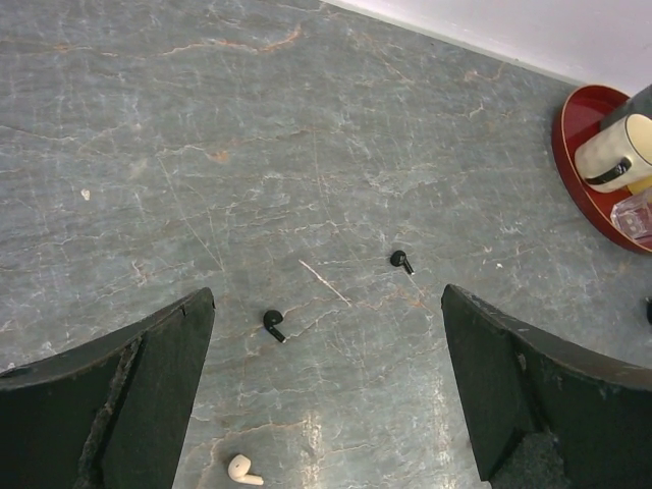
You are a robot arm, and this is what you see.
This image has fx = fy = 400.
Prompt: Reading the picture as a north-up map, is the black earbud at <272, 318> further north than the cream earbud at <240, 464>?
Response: yes

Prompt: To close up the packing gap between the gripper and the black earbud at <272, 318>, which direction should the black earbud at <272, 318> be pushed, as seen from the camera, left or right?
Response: right

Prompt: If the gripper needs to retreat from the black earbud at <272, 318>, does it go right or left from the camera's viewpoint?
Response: right

